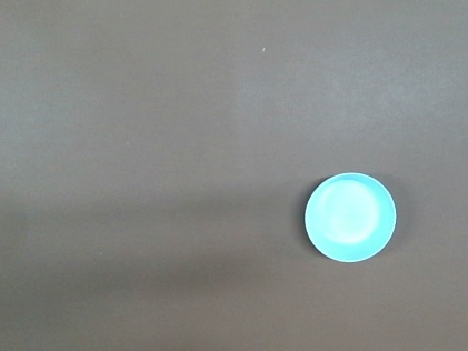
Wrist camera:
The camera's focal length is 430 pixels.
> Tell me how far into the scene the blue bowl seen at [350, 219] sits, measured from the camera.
The blue bowl seen at [350, 219] has a depth from the camera of 0.606 m.
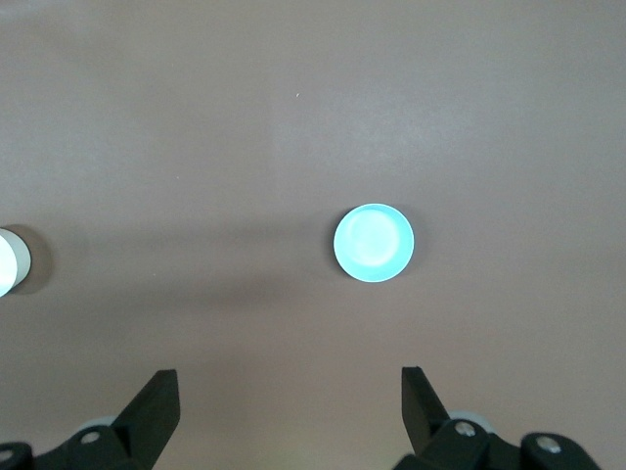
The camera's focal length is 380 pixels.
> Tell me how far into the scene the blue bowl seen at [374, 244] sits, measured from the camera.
The blue bowl seen at [374, 244] has a depth from the camera of 0.606 m.
